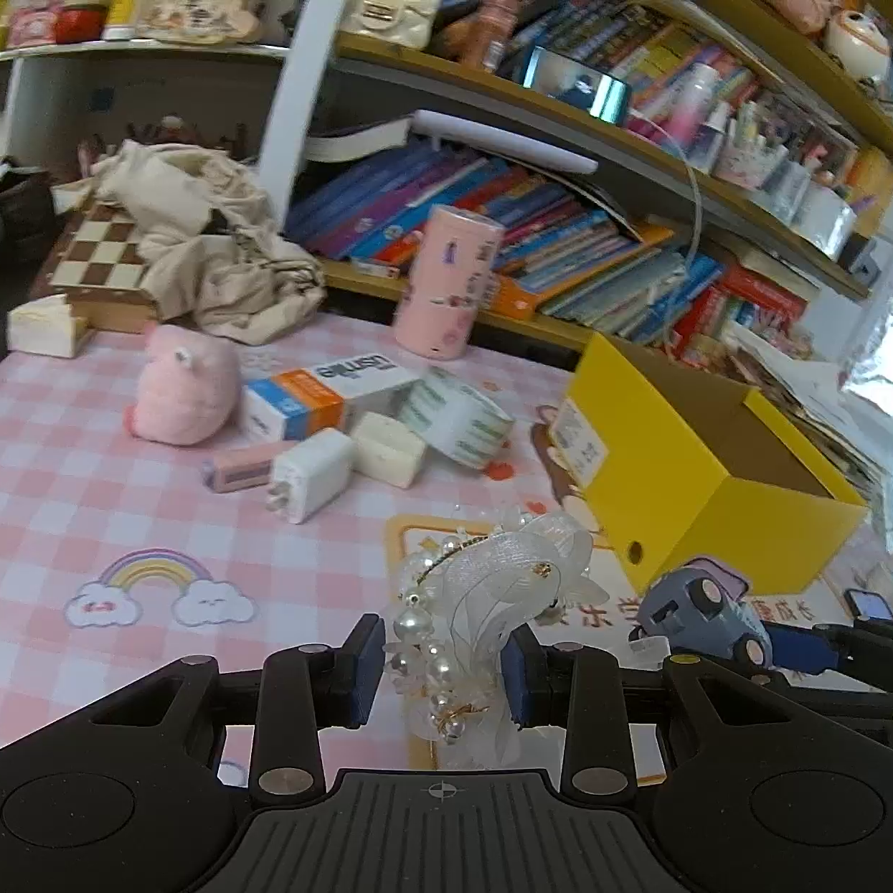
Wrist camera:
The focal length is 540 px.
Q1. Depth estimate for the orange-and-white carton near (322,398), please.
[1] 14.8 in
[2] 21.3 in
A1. [1] 14.8 in

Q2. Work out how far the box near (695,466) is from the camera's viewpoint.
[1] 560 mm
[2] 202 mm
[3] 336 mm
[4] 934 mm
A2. [3] 336 mm

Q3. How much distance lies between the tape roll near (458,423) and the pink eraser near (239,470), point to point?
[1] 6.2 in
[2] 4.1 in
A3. [1] 6.2 in

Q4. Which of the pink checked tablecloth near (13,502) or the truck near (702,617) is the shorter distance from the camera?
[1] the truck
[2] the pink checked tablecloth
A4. [1] the truck

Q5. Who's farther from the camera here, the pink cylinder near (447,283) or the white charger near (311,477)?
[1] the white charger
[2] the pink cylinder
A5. [2] the pink cylinder

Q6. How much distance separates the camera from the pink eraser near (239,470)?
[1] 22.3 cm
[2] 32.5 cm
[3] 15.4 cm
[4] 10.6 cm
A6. [2] 32.5 cm

